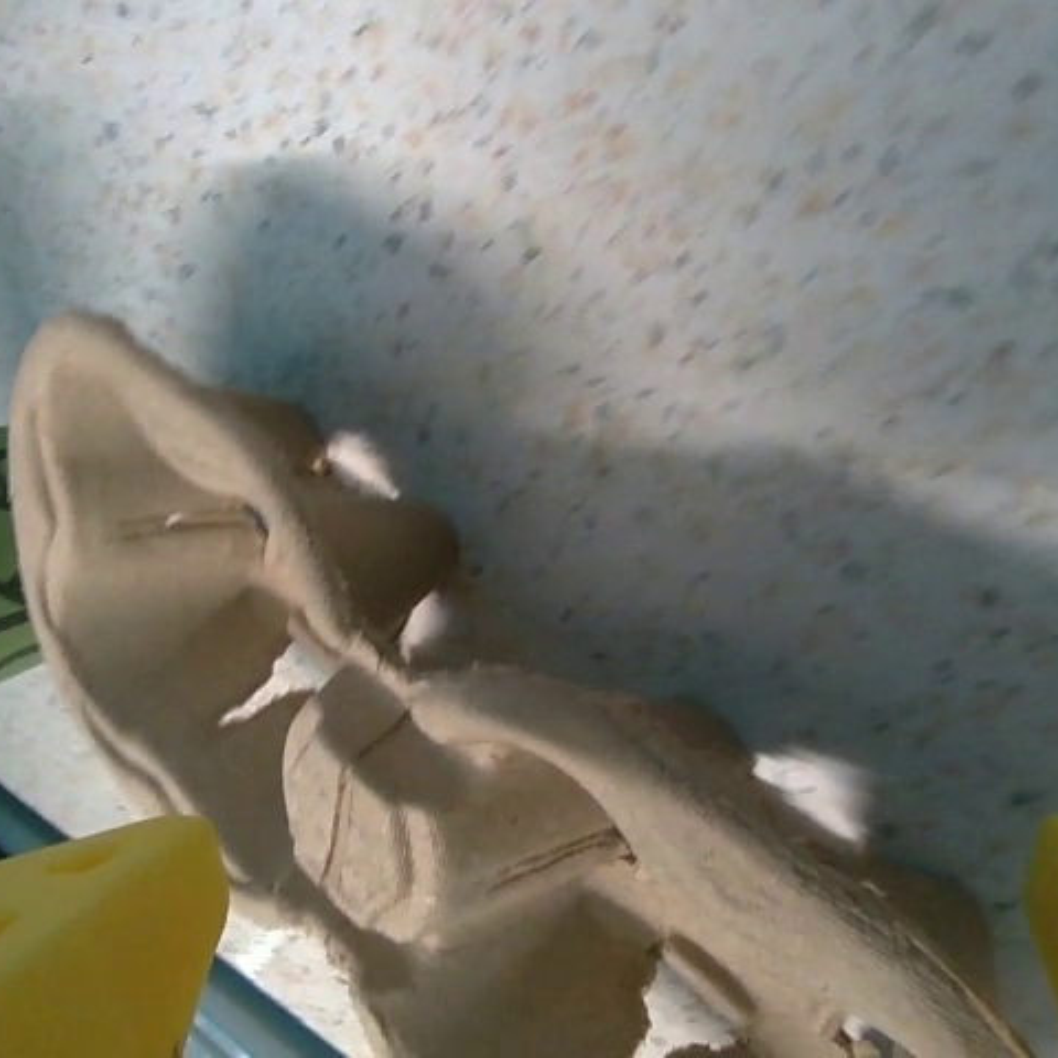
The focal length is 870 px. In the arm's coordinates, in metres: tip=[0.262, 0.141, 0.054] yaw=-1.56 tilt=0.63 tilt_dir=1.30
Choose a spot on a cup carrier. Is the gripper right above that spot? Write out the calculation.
Cup carrier: pixel (408, 794)
Spot straight below the gripper: (656, 826)
Offset right in the image: about -0.041 m
Offset up in the image: about -0.010 m, after correcting for the viewing angle (in raw pixels, the point is above the landing spot)
Image right, in the arm's axes = (cos(yaw), sin(yaw)) = (cos(-1.56), sin(-1.56)) = (0.011, -1.000)
Image up, in the arm's axes = (-sin(yaw), cos(yaw)) = (1.000, 0.011)
Move = offset right * image right + offset up * image up = -0.041 * (0.011, -1.000) + (-0.010) * (1.000, 0.011) = (-0.010, 0.041) m
Target = tip + move = (0.262, 0.141) + (-0.010, 0.041) = (0.252, 0.182) m
Length of the move = sqrt((-0.010)^2 + 0.041^2) = 0.042 m
Lined up (within 0.02 m)? 0.042 >= 0.02, so no
